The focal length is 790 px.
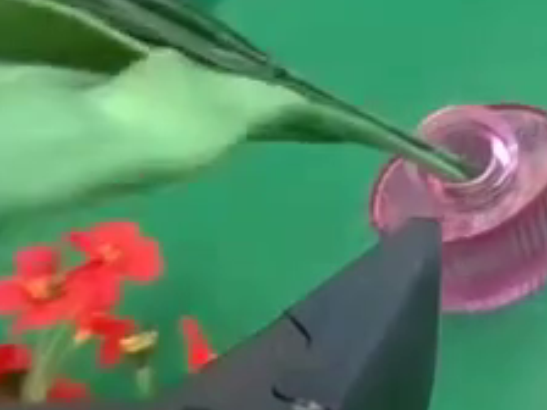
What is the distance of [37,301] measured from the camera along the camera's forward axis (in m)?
0.313

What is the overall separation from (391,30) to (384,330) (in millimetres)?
309

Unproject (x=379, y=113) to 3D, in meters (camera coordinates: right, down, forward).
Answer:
(0.047, -0.040, 0.349)

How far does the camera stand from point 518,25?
1.120ft

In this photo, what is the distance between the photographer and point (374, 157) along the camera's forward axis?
1.114 ft

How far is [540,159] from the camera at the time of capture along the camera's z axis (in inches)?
9.05

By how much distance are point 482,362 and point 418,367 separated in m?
0.205

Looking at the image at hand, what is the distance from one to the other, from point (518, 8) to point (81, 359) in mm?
231

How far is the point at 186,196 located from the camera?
36.9 centimetres

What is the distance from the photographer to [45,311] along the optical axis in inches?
12.26

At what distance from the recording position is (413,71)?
1.155ft

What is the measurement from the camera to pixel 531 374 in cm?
27.7

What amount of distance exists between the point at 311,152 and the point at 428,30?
7.9 centimetres

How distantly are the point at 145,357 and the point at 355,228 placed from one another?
9.4cm

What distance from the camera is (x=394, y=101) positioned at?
349mm

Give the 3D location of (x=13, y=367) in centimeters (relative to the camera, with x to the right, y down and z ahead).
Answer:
(-8.7, 5.5, 31.2)

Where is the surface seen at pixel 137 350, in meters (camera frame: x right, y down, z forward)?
(-0.048, 0.054, 0.328)

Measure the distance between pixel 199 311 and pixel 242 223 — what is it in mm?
40
